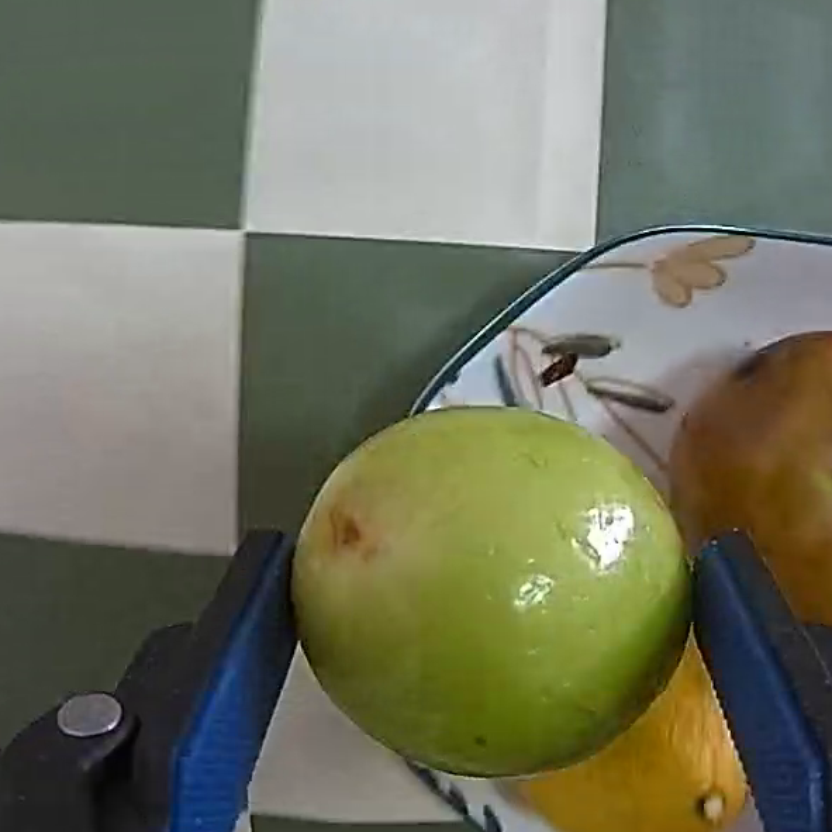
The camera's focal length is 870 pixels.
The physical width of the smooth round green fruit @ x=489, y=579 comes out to 0.05 metres.
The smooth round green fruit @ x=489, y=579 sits 0.09 metres from the camera.
